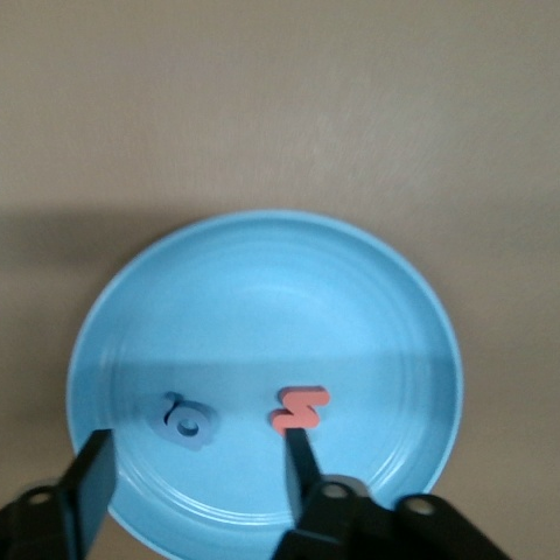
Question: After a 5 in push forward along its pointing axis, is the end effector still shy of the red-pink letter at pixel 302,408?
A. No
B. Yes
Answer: A.

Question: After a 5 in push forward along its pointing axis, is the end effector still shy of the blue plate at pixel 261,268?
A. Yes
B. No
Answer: B.

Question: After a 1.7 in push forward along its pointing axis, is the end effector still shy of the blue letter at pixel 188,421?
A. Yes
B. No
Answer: A.

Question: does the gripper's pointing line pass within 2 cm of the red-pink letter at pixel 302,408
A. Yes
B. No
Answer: B.

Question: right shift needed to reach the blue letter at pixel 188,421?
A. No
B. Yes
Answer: A.

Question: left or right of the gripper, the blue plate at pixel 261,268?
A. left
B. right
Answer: B.

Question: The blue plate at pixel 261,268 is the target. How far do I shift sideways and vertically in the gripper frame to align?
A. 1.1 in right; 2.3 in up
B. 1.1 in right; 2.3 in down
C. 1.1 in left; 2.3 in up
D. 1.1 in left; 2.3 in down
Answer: A.

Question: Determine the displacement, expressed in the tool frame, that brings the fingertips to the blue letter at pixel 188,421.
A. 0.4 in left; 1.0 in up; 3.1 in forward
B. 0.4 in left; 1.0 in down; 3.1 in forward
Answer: B.

